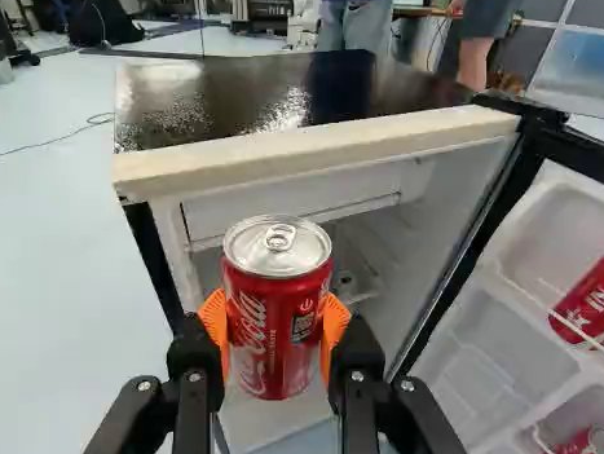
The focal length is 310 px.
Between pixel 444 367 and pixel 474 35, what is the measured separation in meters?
2.225

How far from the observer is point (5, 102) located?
2.606 m

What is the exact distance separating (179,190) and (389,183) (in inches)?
12.58

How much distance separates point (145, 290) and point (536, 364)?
112.7 cm

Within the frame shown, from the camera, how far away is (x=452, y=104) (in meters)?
0.408

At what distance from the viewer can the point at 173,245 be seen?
0.322m

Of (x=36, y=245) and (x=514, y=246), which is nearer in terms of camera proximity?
(x=514, y=246)

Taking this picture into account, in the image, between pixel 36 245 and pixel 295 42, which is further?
pixel 295 42

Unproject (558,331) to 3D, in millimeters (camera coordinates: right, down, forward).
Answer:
(282, 117, 352)

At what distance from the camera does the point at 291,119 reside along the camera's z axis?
351 millimetres

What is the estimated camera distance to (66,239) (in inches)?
50.82

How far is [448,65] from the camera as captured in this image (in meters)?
3.203

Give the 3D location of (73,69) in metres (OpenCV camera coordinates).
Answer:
(-2.648, -1.823, 3.507)

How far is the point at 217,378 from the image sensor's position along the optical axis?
12.4 centimetres

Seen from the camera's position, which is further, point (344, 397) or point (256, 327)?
point (256, 327)

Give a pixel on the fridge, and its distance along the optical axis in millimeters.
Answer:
[242,100], 396 millimeters

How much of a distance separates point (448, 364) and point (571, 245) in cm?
25.6

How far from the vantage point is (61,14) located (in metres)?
4.845
